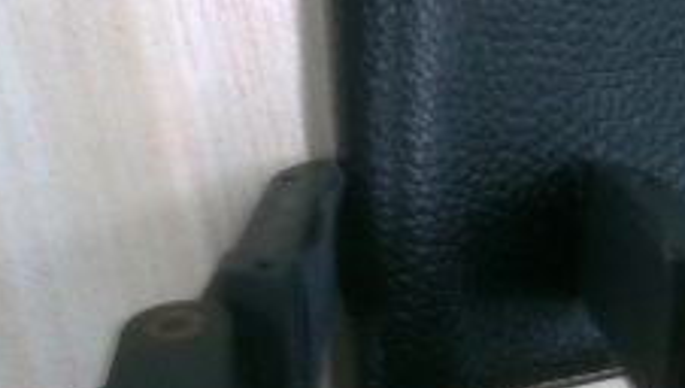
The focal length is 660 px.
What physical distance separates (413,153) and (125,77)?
0.047 meters

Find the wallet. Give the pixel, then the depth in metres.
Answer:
(622, 31), 0.095 metres

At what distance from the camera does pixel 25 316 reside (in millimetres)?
107

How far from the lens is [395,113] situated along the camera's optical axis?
90 millimetres

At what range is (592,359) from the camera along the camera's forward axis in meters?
0.100

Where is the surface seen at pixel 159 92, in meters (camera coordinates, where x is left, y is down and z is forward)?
(0.029, -0.016, 0.106)

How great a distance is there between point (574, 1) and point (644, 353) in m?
0.050

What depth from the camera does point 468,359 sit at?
0.315ft

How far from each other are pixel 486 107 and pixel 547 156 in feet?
0.039

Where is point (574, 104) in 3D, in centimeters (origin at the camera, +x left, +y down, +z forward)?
(-3.4, -1.3, 9.5)

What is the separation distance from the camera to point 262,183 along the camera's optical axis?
113 millimetres

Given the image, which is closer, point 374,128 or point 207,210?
point 374,128

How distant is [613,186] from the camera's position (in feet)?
0.277

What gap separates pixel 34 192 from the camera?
0.104 metres

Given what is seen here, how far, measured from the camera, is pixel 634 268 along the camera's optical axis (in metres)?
0.077
